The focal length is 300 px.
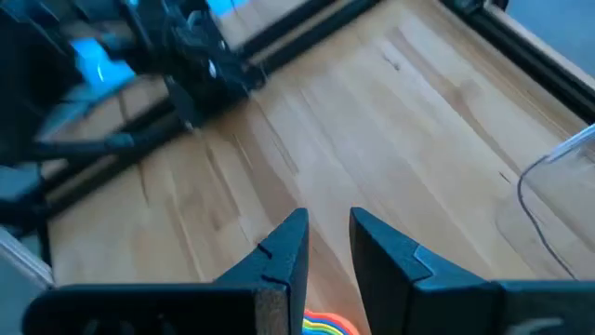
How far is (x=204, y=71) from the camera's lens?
1.379 feet

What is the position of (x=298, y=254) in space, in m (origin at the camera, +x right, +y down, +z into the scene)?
(-0.001, 0.020, 0.070)

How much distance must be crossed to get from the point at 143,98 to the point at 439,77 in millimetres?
495

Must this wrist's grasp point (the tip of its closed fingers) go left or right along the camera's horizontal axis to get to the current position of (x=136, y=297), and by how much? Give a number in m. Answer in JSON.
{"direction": "left", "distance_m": 0.029}

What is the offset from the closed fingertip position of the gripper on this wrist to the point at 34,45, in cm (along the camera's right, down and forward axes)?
(-16.7, -9.0, 6.4)

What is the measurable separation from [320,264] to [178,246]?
0.209 meters

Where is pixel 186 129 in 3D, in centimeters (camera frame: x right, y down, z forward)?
(-19.0, -6.3, 49.1)

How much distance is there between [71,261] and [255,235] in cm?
31.5

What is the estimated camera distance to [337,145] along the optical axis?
413 mm

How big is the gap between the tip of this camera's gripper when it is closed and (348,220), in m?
0.273

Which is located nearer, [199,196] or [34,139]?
[34,139]

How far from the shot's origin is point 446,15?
0.436 meters

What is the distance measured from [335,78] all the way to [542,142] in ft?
0.894

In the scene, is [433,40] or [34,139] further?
[433,40]

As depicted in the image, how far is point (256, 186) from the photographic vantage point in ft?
1.395

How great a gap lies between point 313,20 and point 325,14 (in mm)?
21

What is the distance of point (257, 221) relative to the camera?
1.333ft

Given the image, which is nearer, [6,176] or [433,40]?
[433,40]

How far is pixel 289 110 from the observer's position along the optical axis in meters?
0.454

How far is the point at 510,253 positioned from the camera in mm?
315

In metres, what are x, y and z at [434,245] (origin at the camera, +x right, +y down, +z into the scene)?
(0.149, 0.087, 0.338)

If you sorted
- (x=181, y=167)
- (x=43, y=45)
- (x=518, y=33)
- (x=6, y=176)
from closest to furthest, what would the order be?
1. (x=43, y=45)
2. (x=518, y=33)
3. (x=181, y=167)
4. (x=6, y=176)

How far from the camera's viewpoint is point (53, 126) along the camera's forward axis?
0.588 meters

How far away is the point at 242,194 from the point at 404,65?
0.294m

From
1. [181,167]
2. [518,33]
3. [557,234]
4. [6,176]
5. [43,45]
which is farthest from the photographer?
[6,176]

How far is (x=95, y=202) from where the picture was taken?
1.627 ft

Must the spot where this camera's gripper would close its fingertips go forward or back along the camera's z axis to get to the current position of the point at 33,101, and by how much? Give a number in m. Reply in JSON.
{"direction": "forward", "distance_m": 0.070}
